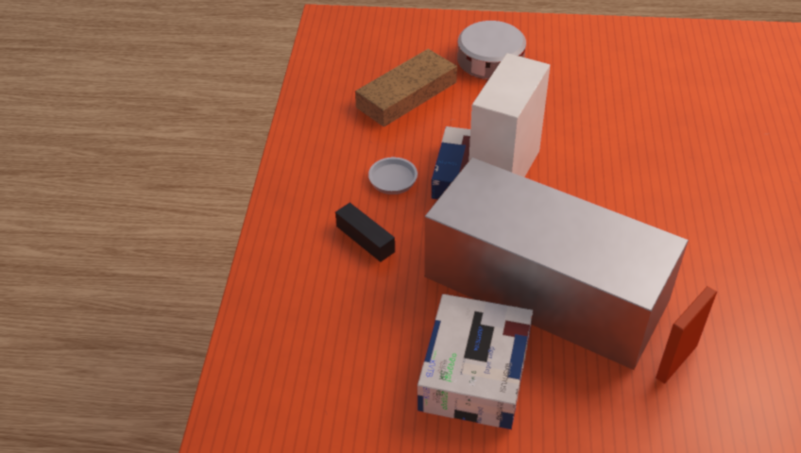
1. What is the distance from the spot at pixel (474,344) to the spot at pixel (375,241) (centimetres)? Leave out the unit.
17.2
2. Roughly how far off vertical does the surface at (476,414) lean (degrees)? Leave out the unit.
0
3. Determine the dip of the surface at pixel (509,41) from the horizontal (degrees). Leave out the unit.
0
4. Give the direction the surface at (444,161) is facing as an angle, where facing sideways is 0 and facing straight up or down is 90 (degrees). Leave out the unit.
90
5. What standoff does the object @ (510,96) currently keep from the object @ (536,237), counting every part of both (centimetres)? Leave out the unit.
3.7
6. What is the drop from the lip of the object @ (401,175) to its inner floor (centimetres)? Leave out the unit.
0.6
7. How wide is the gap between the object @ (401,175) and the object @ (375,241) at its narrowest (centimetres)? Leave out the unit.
4.6
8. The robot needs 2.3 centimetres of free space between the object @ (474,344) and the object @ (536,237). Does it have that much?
nope
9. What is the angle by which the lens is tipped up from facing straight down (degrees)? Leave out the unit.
43
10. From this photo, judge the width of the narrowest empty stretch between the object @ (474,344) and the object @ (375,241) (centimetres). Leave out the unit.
9.7
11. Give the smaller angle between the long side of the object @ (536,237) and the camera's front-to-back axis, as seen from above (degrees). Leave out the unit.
58
